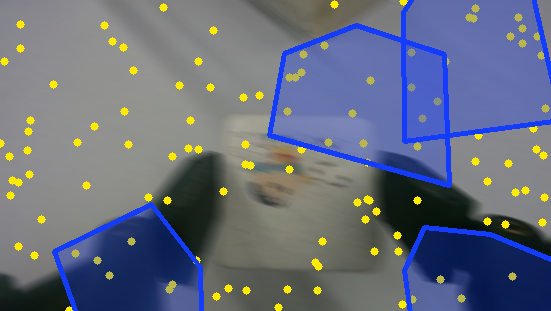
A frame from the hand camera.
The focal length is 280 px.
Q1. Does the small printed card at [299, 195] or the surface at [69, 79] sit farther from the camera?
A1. The surface at [69, 79] is farther.

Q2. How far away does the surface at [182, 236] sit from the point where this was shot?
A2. It's about 6.5 centimetres away.

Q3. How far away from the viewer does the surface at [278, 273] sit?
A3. 14.6 centimetres or so.

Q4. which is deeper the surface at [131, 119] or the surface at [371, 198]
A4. The surface at [131, 119], by depth.

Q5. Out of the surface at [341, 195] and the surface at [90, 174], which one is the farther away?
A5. The surface at [90, 174].

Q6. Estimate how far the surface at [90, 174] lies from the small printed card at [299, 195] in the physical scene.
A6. My estimate is 13.9 centimetres.

